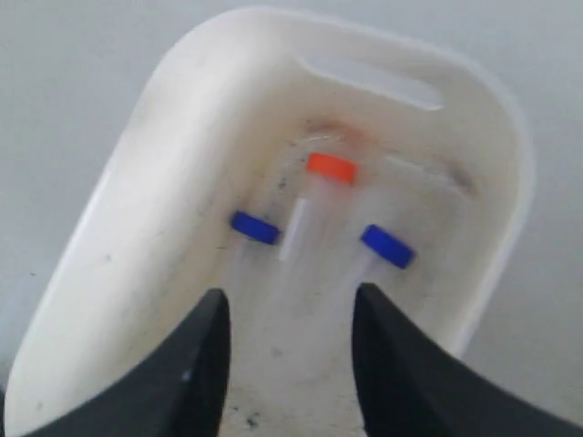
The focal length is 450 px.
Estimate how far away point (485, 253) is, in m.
0.282
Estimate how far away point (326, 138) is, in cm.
32.5
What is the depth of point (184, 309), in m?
0.329
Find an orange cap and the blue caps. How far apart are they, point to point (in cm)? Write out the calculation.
Orange cap: at (331, 167), depth ≈ 31.6 cm
Blue caps: at (255, 227), depth ≈ 32.3 cm
Offset in the image plane ≈ 6.8 cm
Depth offset = 32.3 − 31.6 = 0.7 cm
Straight-line distance = √(offset in the image plane² + depth offset²) = √(6.8² + 0.7²) = 6.8 cm
